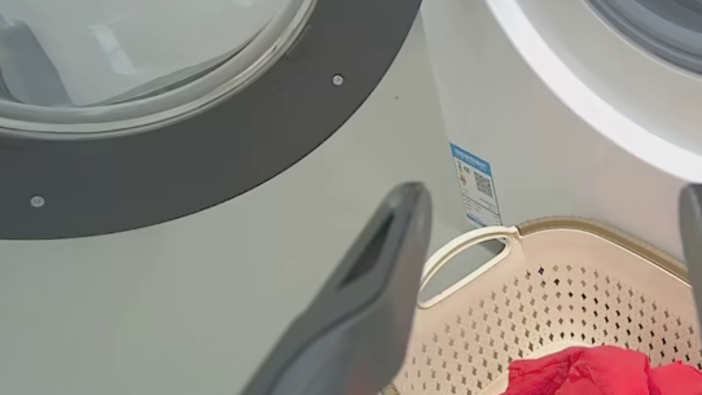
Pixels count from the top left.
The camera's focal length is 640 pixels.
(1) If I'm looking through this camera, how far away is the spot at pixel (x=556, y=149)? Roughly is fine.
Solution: The depth is 51 cm.
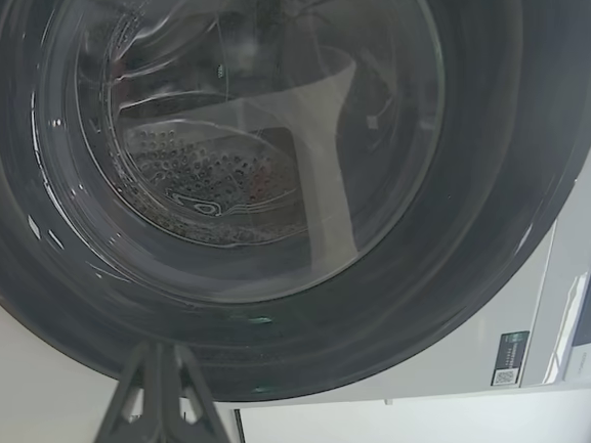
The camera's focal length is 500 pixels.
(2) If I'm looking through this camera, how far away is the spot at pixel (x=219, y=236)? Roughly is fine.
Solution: The depth is 46 cm.
